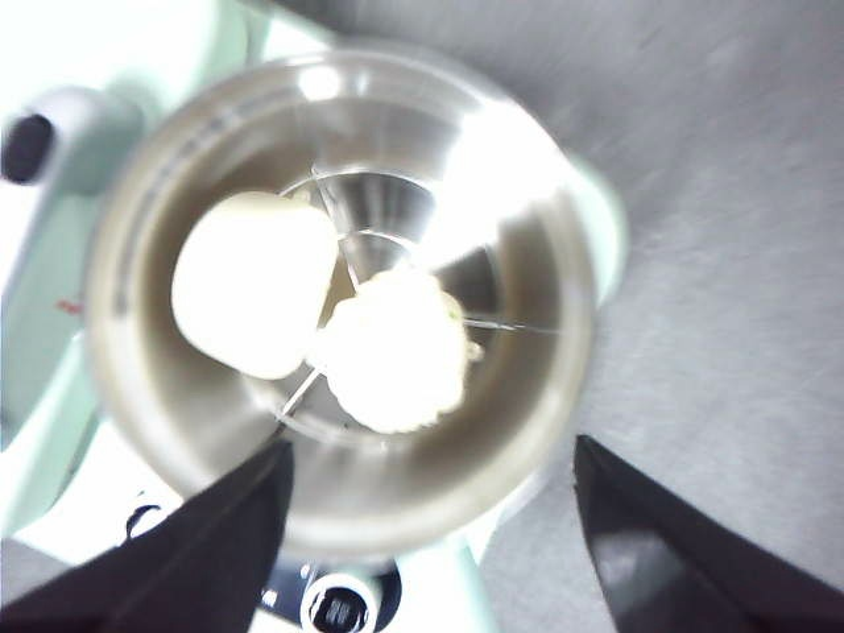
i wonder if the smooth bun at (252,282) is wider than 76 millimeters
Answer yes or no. no
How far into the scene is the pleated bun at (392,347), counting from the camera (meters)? I'd estimate 0.202 meters.
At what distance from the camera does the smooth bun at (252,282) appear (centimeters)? 18.7 centimeters or so.
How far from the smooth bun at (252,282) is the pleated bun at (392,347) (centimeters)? Around 5.0 centimeters, point to point.
